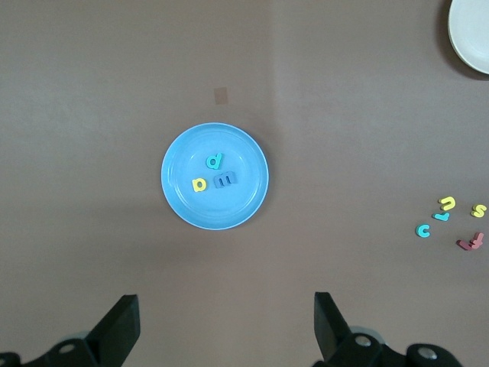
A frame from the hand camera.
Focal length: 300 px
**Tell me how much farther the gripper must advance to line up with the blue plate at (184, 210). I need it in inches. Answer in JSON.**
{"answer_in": 15.8}

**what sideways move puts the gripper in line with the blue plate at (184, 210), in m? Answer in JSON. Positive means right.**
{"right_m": -0.109}

